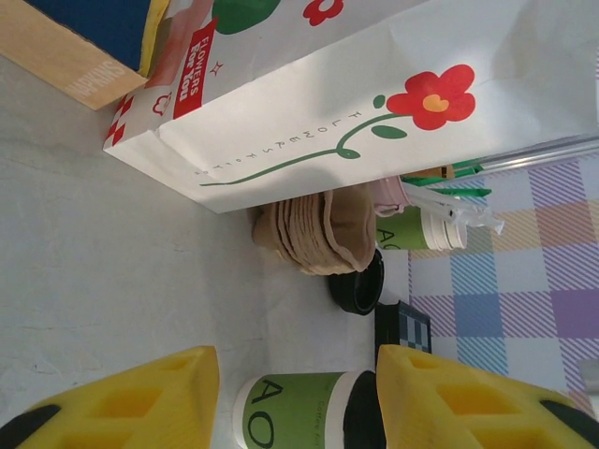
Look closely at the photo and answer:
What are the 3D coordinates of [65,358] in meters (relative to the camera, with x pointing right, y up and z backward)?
(-0.131, -0.076, -0.208)

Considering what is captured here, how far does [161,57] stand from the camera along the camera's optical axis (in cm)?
24.0

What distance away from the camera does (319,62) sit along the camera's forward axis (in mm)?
160

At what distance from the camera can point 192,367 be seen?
3.01 inches

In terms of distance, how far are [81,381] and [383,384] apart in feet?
0.653

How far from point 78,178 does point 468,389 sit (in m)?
0.239

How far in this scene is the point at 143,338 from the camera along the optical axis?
9.87 inches

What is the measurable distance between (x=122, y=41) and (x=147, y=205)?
0.355ft

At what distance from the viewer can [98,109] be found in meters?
0.246

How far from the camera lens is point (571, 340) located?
0.654m

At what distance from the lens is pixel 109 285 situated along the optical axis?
9.30 inches

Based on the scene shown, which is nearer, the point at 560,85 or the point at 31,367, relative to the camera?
the point at 560,85

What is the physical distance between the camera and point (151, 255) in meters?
0.265

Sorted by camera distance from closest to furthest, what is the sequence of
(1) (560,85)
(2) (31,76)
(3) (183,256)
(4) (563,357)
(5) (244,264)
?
(1) (560,85) → (2) (31,76) → (3) (183,256) → (5) (244,264) → (4) (563,357)

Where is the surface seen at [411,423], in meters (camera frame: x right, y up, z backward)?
(0.022, -0.037, -0.069)

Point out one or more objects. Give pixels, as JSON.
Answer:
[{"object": "loose black lid", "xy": [358, 285]}]

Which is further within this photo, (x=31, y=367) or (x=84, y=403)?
(x=31, y=367)

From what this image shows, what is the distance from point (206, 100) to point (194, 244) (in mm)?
140
